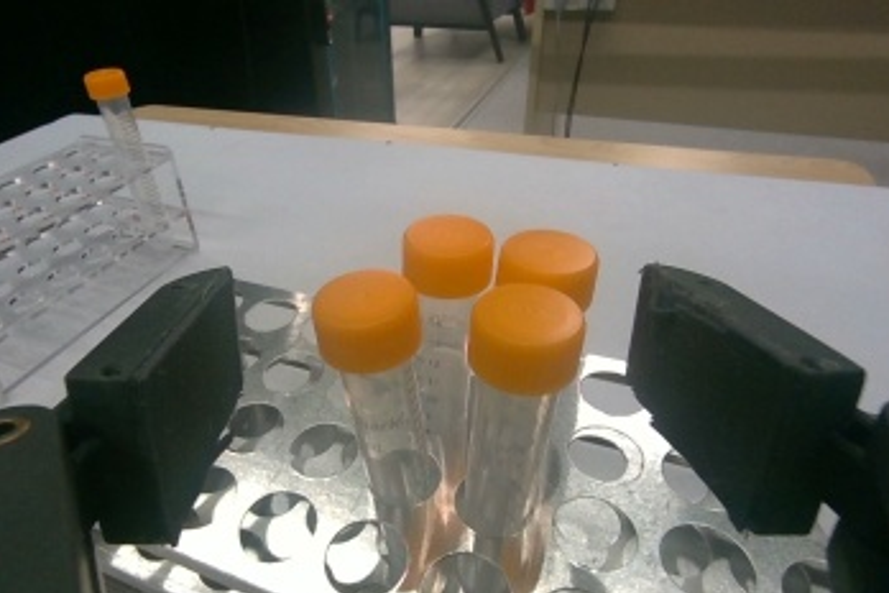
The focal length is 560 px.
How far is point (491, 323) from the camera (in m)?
0.099
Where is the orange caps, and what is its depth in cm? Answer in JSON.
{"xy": [448, 254], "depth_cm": 12.0}
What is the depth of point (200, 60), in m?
1.442
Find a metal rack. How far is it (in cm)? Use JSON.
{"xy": [366, 538], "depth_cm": 13.0}
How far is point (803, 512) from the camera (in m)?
0.075
